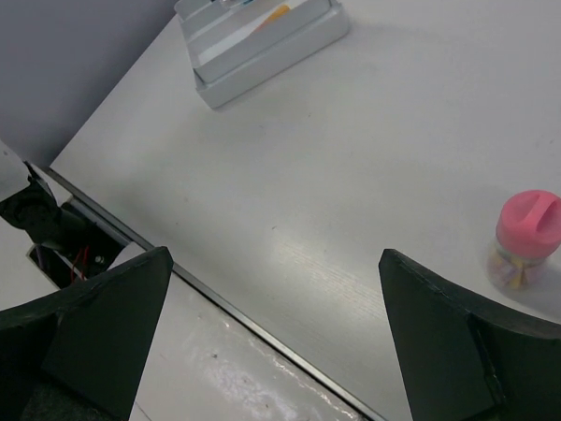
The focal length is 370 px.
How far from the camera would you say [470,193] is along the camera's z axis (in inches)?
15.43

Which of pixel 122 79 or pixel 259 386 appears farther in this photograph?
pixel 122 79

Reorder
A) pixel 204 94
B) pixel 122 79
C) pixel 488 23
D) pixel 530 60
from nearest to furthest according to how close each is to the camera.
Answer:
pixel 530 60 → pixel 488 23 → pixel 204 94 → pixel 122 79

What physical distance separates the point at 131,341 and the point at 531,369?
0.106 meters

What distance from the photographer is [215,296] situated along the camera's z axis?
46.3 centimetres

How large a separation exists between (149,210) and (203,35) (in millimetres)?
382

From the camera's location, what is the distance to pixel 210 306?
17.97 inches

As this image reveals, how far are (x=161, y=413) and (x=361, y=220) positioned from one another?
1.051ft

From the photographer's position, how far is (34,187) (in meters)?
0.493

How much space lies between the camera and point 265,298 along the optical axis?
0.434 metres

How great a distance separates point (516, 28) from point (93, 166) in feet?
2.351

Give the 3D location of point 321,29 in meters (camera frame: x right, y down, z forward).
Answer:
(0.063, -0.281, 0.564)

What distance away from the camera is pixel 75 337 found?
0.284 feet

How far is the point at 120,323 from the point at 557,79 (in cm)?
50.7

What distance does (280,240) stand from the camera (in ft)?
1.515

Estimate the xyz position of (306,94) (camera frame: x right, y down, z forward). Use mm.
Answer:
(39, -178, 558)

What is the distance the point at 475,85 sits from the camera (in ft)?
1.467

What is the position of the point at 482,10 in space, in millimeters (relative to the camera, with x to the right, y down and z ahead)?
(280, -276, 495)

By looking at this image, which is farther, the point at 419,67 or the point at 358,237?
the point at 419,67

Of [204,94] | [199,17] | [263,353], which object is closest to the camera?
[263,353]

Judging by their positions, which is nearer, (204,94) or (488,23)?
(488,23)

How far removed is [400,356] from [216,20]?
0.785 m

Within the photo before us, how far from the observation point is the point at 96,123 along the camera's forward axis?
763 mm
